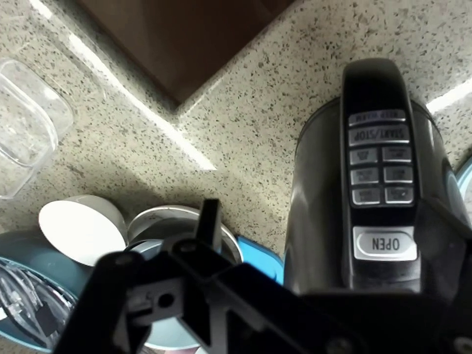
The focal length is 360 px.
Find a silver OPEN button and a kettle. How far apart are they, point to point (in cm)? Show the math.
Silver OPEN button: pixel (386, 244), depth ~ 17.9 cm
Kettle: pixel (314, 196), depth ~ 28.5 cm
Offset in the image plane ~ 2.5 cm
Depth offset = 28.5 - 17.9 = 10.6 cm
Distance = sqrt(offset in the image plane**2 + depth offset**2) = sqrt(2.5**2 + 10.6**2) = 10.9 cm
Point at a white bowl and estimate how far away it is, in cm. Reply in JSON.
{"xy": [82, 229], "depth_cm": 49.7}
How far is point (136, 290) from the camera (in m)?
0.100
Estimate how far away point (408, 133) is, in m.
0.182
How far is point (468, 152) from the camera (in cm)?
38.3
